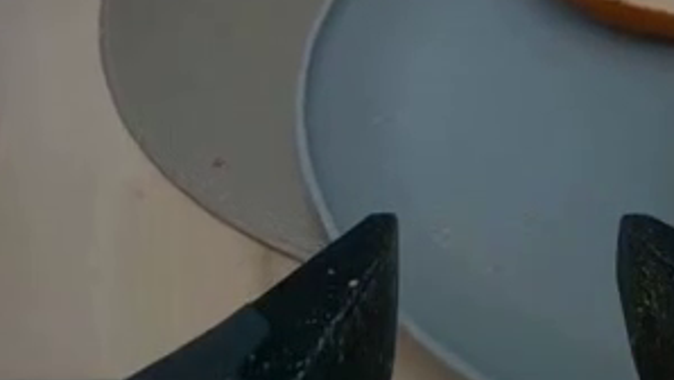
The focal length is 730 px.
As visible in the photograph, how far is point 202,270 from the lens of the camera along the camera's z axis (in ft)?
0.78

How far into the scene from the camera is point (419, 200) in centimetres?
22.7

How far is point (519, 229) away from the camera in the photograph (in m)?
0.21

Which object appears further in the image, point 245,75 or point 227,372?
point 245,75

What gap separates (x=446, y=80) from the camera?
255mm

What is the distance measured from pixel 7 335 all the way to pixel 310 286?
18.4 centimetres

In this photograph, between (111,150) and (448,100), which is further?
(111,150)

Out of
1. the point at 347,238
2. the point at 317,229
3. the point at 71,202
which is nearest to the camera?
the point at 347,238

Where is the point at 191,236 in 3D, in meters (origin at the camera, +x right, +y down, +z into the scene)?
(-0.045, 0.014, 0.245)

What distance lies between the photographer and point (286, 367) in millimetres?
65

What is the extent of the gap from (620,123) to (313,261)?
0.17m

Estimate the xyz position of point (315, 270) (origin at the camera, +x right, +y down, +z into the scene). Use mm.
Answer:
(-2, 9, 87)

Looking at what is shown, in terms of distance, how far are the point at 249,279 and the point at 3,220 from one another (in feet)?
0.30

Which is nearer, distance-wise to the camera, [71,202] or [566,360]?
[566,360]

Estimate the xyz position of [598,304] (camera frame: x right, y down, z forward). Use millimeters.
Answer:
(71, 31, 194)

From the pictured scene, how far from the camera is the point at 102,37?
0.32 meters

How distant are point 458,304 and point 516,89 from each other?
0.09 meters

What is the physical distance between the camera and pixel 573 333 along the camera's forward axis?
0.624 ft

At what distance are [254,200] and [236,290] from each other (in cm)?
3.3

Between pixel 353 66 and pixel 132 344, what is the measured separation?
0.11 meters

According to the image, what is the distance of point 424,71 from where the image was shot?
259 mm

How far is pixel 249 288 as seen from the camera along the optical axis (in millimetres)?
229

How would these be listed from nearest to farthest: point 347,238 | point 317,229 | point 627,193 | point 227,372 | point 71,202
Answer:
point 227,372
point 347,238
point 627,193
point 317,229
point 71,202
